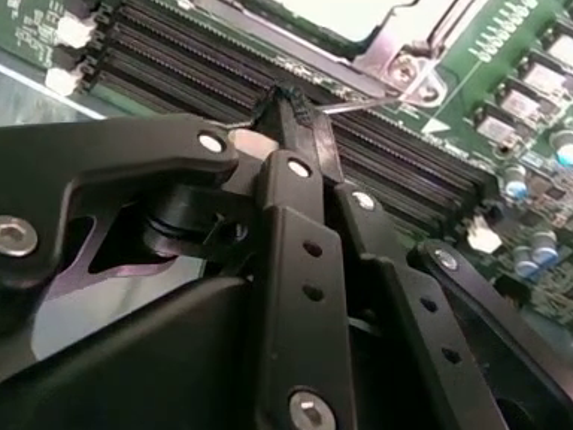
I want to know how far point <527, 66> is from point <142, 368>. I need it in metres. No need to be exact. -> ~0.15 m.
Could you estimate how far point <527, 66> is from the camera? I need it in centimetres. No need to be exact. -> ~17 cm.
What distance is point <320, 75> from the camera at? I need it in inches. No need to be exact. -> ~7 in.
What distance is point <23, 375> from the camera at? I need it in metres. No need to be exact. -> ~0.06 m.
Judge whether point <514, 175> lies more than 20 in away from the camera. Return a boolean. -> False
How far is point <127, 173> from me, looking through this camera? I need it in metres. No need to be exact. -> ~0.09 m.
